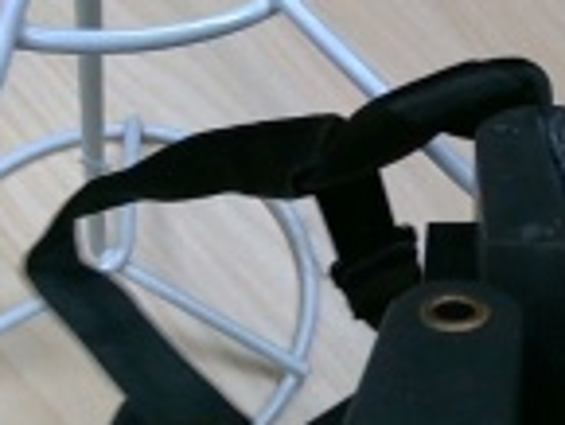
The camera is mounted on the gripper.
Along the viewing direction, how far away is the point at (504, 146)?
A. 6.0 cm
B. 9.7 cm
B

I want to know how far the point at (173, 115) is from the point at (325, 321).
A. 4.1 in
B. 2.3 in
A

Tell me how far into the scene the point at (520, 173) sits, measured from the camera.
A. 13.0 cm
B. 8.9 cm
B

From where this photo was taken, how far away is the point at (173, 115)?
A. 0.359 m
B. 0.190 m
A

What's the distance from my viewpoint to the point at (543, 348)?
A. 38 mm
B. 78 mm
B

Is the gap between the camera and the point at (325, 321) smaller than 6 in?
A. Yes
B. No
B

